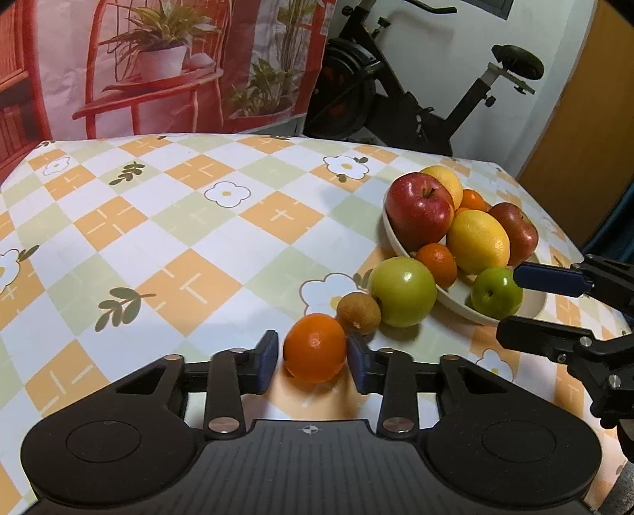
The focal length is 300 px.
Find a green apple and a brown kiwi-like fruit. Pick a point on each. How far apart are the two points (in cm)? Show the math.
Green apple: pixel (402, 291), depth: about 17.6 cm
Brown kiwi-like fruit: pixel (358, 312), depth: about 17.8 cm
Offset across the image: about 3.0 cm
Depth offset = 17.8 - 17.6 = 0.2 cm
Straight-line distance = sqrt(offset across the image^2 + depth offset^2) = sqrt(3.0^2 + 0.2^2) = 3.0 cm
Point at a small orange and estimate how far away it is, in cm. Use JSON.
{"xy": [316, 347], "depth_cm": 14.4}
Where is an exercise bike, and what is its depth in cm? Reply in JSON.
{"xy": [396, 99], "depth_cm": 102.7}
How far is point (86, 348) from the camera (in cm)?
14.2
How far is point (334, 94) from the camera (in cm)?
113.7
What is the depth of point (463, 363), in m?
0.09
